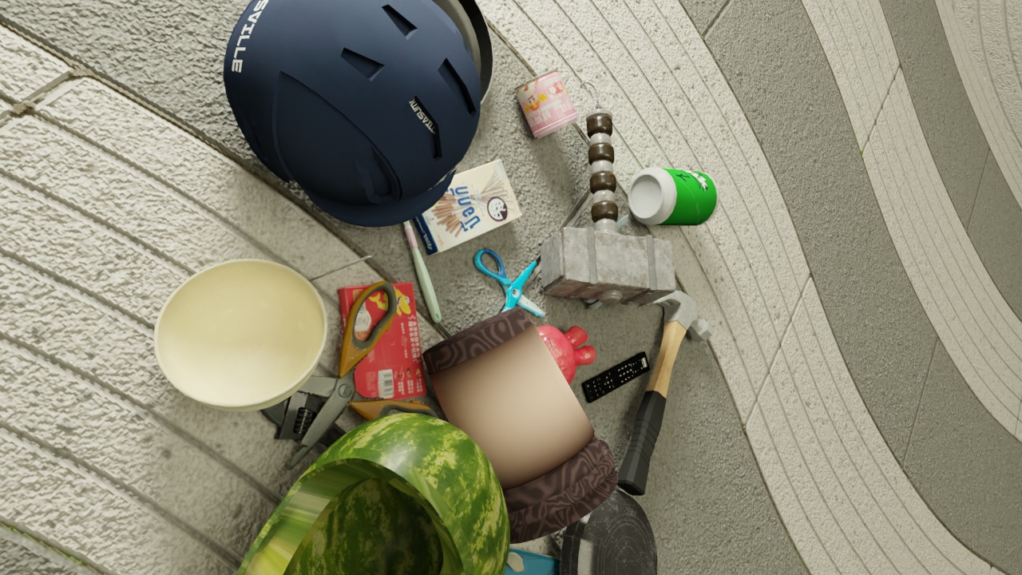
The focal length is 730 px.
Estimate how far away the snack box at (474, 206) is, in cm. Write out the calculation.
Edges: (416, 226), (511, 184)
Real span across the view: about 13.1 cm
Apparent span = sqrt((511 - 416)^2 + (226 - 184)^2) = 104 px
Depth = focal length * real span / apparent span = 730 * 13.1 / 104 = 92.0 cm
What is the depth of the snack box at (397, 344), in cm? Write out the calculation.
Edges: (368, 285), (383, 399)
Real span across the view: about 13.0 cm
Apparent span = sqrt((383 - 368)^2 + (399 - 285)^2) = 115 px
Depth = focal length * real span / apparent span = 730 * 13.0 / 115 = 82.5 cm
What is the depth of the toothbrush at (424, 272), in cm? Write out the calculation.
Edges: (405, 221), (438, 323)
Real span across the view: about 12.9 cm
Apparent span = sqrt((438 - 405)^2 + (323 - 221)^2) = 107 px
Depth = focal length * real span / apparent span = 730 * 12.9 / 107 = 88.0 cm
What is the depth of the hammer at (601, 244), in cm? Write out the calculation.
Edges: (587, 81), (557, 297)
Real span across the view: about 30.8 cm
Apparent span = sqrt((587 - 557)^2 + (297 - 81)^2) = 218 px
Depth = focal length * real span / apparent span = 730 * 30.8 / 218 = 103.1 cm
